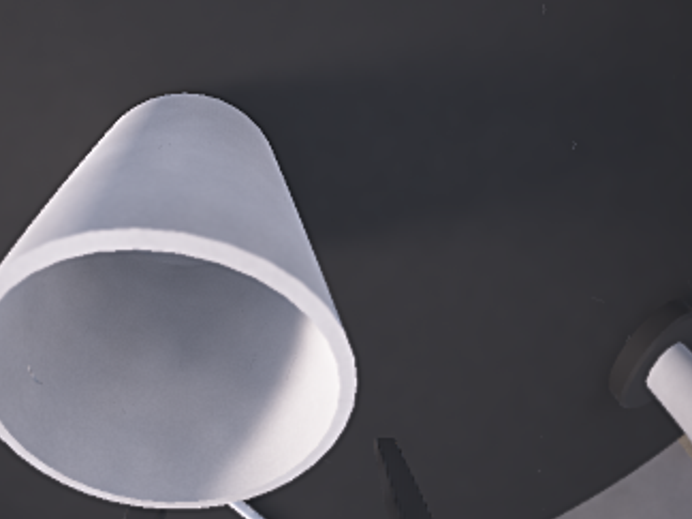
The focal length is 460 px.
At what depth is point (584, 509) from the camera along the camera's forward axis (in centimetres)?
65.5

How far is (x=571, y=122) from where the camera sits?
0.626ft

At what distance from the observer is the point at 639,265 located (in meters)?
0.255

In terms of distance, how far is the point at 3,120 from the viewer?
12.7 cm

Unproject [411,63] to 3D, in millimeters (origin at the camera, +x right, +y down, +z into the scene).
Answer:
(26, -71, 159)

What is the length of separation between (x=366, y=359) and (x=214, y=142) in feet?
0.506

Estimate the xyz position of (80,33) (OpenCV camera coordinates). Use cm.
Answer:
(-8.6, -7.6, 12.2)

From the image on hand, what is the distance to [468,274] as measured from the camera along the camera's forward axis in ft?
0.708

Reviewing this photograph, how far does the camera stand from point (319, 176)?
17.2 cm

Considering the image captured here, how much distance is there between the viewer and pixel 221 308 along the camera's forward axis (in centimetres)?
14.7

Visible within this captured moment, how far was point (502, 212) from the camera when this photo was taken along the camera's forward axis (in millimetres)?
203

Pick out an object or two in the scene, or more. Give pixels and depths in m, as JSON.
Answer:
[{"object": "mug", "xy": [163, 329], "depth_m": 0.136}]
